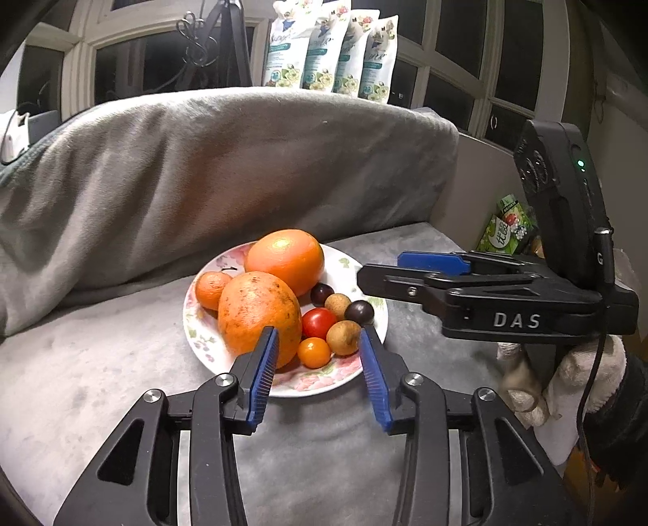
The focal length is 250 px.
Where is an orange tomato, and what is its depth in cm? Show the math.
Location: (314, 352)
Edge pixels: (299, 360), (328, 345)
Apparent size = √((328 − 299)² + (360 − 345)²) = 33 px
True size ≈ 2.4 cm
Distance = focal length × true size / apparent size = 250 × 2.4 / 33 = 18.2 cm
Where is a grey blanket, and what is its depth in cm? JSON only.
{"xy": [202, 170], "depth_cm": 19.9}
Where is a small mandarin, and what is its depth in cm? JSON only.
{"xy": [210, 289], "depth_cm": 18.4}
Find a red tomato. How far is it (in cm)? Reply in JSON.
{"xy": [319, 321], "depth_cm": 19.8}
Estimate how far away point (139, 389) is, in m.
0.149
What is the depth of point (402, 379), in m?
0.076
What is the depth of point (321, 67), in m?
0.338
